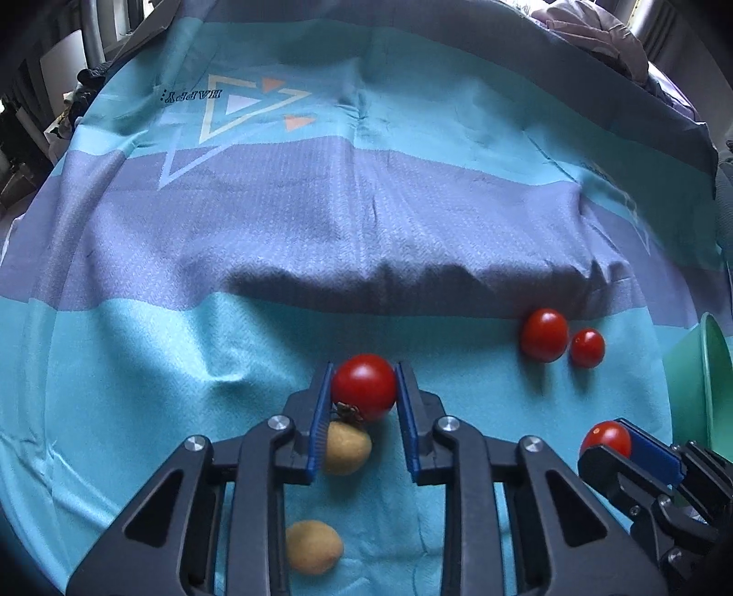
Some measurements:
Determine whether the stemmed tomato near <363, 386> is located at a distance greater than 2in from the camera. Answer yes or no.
Yes
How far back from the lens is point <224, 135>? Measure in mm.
Maybe 204mm.
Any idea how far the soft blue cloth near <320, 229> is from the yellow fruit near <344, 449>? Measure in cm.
Somewhere around 11.1cm.
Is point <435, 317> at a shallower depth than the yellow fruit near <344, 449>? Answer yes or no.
No
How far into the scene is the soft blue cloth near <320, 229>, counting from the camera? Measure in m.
Somewhere near 0.150m.
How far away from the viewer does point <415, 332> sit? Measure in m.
I'd estimate 0.139m.
